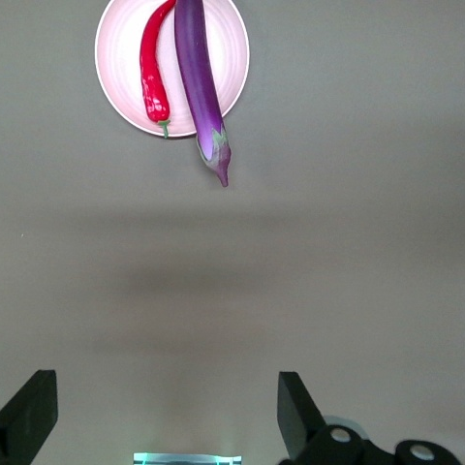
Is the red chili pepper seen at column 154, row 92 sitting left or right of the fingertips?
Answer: Left
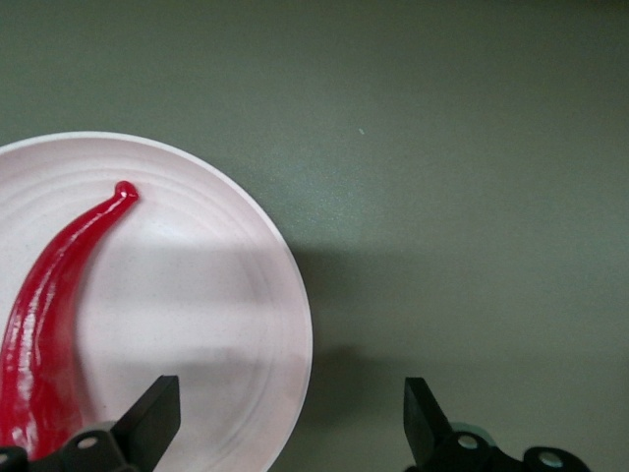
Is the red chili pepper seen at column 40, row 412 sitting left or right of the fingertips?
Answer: Left
